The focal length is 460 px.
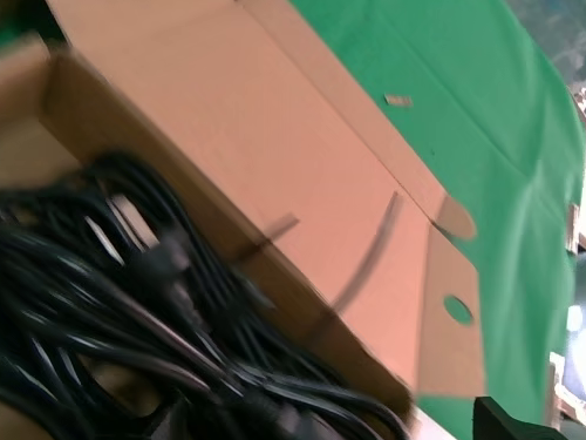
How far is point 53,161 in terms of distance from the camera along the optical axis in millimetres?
220

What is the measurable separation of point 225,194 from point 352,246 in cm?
9.0

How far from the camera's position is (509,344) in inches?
15.94

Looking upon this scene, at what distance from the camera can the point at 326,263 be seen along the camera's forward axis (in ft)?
0.805

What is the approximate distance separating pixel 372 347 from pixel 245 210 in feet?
0.316

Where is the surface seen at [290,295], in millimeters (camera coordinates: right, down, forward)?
(-1, 38, 233)

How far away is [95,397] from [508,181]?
1.484ft

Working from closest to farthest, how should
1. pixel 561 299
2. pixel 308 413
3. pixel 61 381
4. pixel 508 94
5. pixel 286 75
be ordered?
pixel 61 381 < pixel 308 413 < pixel 286 75 < pixel 561 299 < pixel 508 94

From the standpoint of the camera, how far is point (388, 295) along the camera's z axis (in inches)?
10.73

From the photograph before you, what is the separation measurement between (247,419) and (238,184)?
0.349 feet

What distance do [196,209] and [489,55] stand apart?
486 mm

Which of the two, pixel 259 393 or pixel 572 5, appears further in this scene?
pixel 572 5

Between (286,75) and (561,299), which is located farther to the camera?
(561,299)

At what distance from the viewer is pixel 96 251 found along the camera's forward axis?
0.194 m

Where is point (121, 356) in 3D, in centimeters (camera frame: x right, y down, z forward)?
(-6.4, 5.1, 17.3)

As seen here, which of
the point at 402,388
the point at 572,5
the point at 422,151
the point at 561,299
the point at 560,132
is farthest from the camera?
the point at 572,5

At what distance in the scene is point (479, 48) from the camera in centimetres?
54.9

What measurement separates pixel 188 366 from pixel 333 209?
5.16 inches

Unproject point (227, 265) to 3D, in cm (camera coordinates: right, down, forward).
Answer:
(-3.2, 2.2, 22.7)

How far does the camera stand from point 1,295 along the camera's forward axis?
0.536 ft

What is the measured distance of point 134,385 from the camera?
207mm

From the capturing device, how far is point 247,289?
22.6cm

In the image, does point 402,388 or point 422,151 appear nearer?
point 402,388
